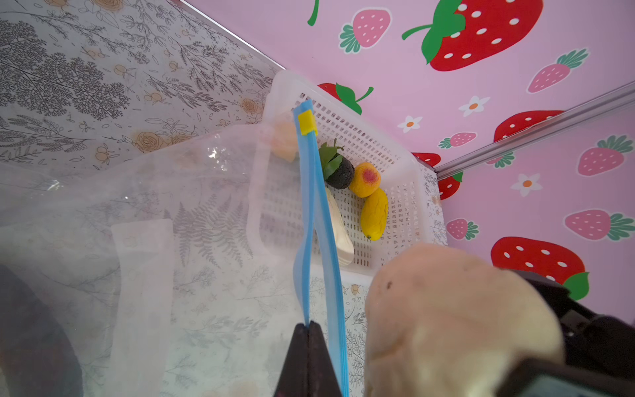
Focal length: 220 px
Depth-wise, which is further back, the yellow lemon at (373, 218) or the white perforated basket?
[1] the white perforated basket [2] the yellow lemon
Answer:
2
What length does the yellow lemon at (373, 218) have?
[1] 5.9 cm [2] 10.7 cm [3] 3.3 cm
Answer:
2
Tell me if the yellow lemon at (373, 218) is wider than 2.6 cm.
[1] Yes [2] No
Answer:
1
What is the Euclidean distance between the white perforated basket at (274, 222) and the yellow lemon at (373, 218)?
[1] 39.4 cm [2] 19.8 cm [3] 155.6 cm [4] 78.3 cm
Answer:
2
